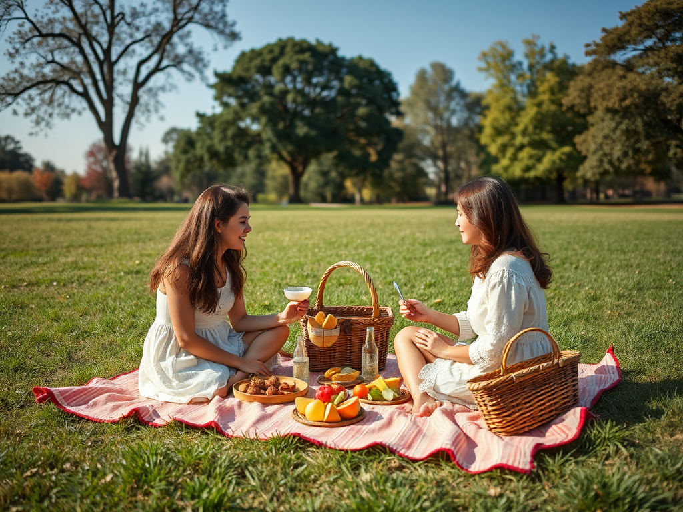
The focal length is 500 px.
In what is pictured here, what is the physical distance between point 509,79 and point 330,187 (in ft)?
81.3

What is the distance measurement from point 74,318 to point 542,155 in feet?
141

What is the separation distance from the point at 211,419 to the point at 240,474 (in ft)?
2.25

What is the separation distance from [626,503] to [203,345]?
294cm

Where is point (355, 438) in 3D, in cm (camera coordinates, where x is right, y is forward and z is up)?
(9, 314, -114)

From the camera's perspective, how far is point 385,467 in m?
2.86

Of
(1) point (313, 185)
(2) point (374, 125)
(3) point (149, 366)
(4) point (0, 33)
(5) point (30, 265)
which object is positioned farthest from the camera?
(1) point (313, 185)

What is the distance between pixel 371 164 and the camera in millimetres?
41938

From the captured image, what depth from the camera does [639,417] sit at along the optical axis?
11.1 feet

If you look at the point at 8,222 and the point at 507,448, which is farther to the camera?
the point at 8,222

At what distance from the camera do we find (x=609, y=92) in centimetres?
2173

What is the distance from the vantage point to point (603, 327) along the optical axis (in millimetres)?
5551

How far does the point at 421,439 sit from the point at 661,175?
4848 cm

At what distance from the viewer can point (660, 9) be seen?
6051 millimetres

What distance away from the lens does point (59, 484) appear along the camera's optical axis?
8.73 feet

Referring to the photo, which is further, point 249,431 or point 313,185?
point 313,185

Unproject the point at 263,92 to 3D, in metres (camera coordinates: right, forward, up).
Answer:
(-6.46, 41.22, 13.50)

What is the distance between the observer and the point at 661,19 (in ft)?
20.4

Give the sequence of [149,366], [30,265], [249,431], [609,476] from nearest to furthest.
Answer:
[609,476]
[249,431]
[149,366]
[30,265]

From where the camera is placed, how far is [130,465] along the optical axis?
109 inches

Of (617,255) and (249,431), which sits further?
(617,255)

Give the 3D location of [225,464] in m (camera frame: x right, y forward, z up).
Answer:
(-0.65, 2.80, -1.17)

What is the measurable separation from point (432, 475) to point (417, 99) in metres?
58.4
